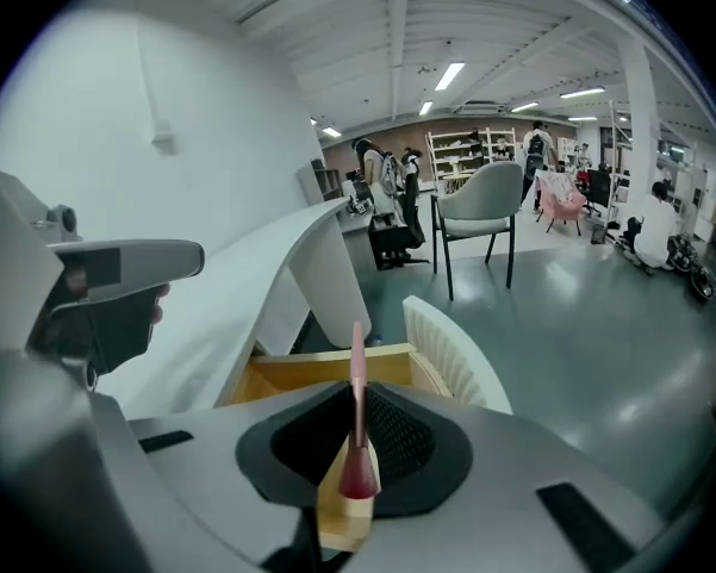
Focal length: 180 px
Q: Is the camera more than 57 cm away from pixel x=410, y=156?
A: Yep.
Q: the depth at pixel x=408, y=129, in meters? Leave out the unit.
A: 4.017
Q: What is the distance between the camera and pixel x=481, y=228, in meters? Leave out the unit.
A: 0.853
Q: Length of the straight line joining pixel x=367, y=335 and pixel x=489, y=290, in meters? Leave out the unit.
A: 0.881
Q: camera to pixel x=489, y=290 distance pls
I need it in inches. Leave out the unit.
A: 42.4
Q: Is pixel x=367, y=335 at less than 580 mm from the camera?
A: Nope.
